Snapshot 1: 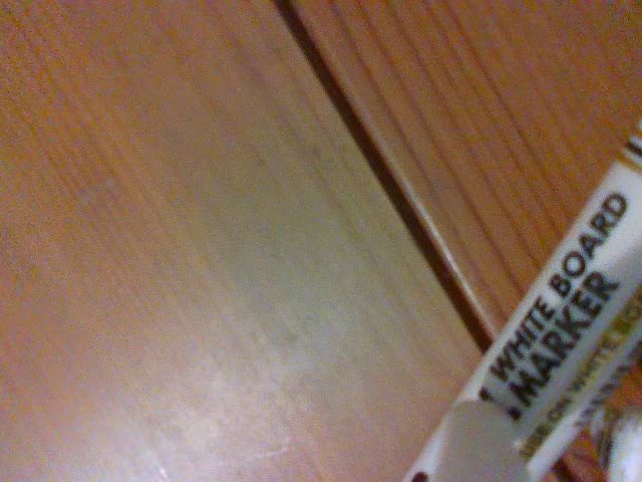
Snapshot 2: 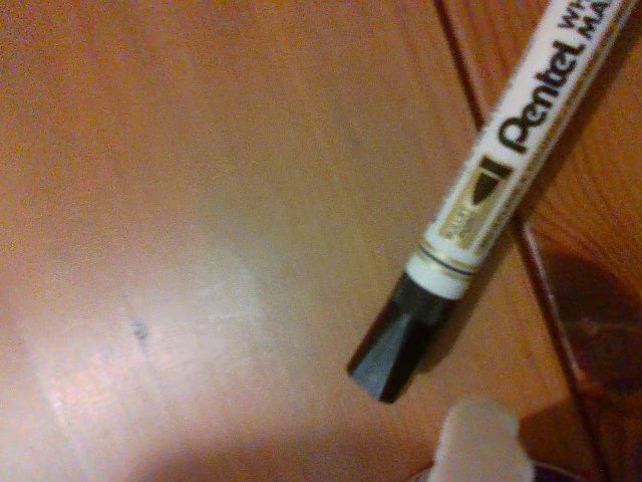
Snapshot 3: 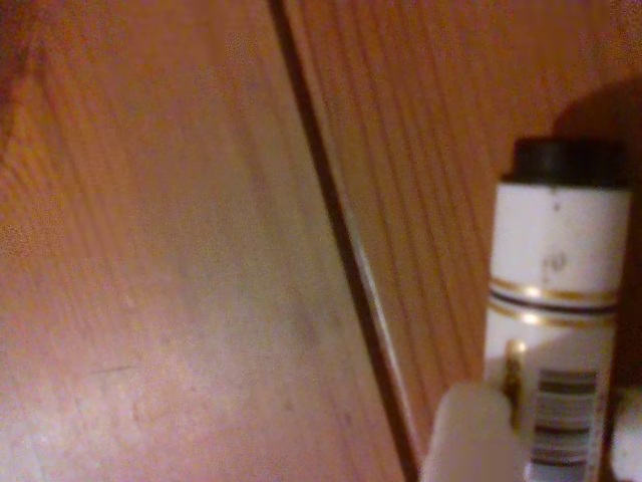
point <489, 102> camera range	8.5 centimeters.
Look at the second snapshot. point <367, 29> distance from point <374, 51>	0.9 centimeters.
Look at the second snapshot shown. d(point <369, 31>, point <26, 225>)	16.6 centimeters.
